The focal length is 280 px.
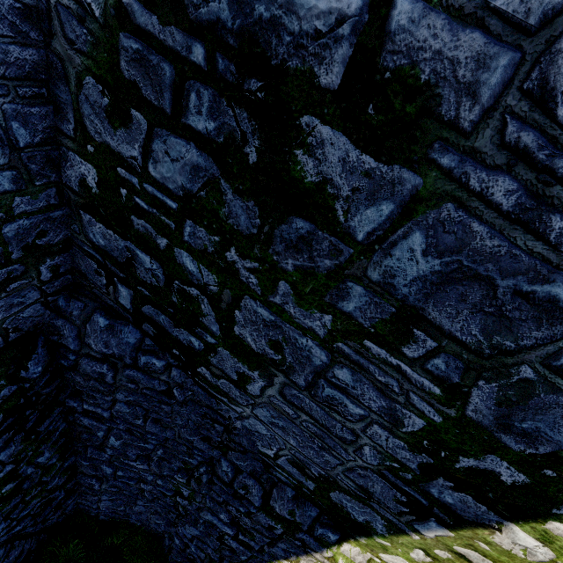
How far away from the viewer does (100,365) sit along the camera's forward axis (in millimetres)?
4441

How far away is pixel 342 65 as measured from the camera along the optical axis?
5.12 feet

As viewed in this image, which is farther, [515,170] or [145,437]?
[145,437]

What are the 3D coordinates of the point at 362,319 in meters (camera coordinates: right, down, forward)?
(0.68, 0.32, 2.36)

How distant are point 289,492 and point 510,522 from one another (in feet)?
10.2

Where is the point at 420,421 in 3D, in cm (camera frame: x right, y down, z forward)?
(132, 133, 266)

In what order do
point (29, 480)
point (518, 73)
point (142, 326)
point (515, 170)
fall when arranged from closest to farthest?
point (518, 73)
point (515, 170)
point (142, 326)
point (29, 480)

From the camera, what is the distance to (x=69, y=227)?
12.1 feet

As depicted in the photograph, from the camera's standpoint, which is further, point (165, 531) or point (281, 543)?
point (165, 531)

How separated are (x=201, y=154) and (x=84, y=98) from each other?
1.28 m

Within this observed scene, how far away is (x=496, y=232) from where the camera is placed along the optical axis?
1.64 metres

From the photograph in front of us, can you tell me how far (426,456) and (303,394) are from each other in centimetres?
136

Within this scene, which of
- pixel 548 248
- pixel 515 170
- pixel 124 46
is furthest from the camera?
pixel 124 46

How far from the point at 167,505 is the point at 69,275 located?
5627mm

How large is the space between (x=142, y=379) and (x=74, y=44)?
4100 millimetres

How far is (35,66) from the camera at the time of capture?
7.95 ft

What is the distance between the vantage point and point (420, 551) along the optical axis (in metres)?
3.89

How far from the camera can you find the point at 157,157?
2459 mm

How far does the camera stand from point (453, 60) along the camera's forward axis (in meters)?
1.36

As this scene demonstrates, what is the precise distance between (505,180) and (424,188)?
0.39 meters

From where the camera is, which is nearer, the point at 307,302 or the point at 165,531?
the point at 307,302

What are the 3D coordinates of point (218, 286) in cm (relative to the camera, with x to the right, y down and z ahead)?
(-66, 5, 296)

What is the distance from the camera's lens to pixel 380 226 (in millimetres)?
1913
